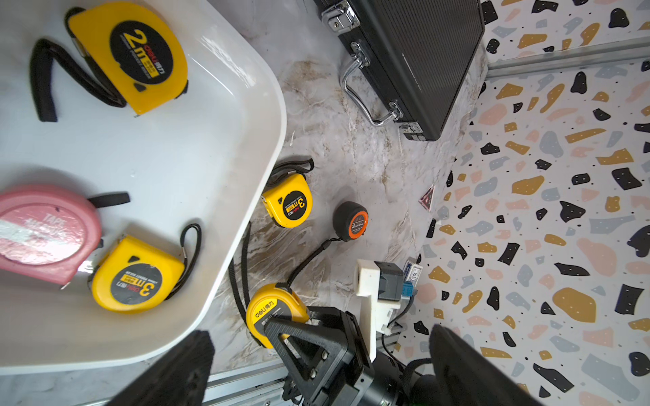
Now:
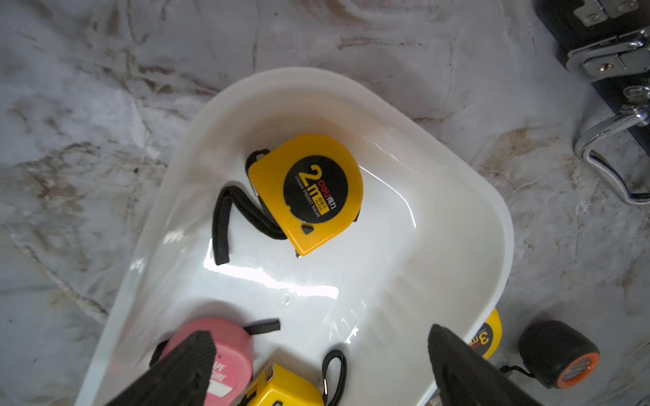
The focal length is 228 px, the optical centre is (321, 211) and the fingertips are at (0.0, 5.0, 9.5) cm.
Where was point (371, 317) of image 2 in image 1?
[219, 192]
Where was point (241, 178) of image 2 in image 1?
[59, 35]
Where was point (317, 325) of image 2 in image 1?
[169, 199]
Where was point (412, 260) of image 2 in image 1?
[243, 143]
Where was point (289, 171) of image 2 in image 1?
[114, 29]
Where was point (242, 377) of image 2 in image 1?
[89, 237]
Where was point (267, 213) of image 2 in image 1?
[94, 69]
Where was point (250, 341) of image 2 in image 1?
[97, 214]
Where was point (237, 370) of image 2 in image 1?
[82, 229]
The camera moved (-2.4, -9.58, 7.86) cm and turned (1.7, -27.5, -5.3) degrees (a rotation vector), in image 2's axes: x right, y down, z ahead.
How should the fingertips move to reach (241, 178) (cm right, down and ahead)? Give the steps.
Same point in image 1: (59, 35)
Lens distortion: small, but non-square pixels can throw off triangulation
Depth ≈ 14.1 cm
Right of the camera = (x - centre x) · depth / focal length = (241 - 321) · 14.1 / 228 = -4.9 cm
Down from the camera = (y - centre y) · depth / focal length = (178 - 211) · 14.1 / 228 = -2.0 cm
Offset = (right, down, depth) - fingertips = (-4.9, -2.0, 14.1) - (0.0, 5.0, 9.5) = (-4.9, -7.0, 4.6) cm
Between the fingers? no
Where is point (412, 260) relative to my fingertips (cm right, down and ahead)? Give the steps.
Same point in image 1: (243, 143)
Lens distortion: small, but non-square pixels can throw off triangulation
Depth ≈ 17.0 cm
Right of the camera ≈ 6.8 cm
Down from the camera ≈ 3.4 cm
Offset = (right, down, depth) - fingertips = (6.8, 3.4, 17.0) - (0.0, 5.0, 9.5) = (6.8, -1.6, 7.5) cm
Between the fingers? no
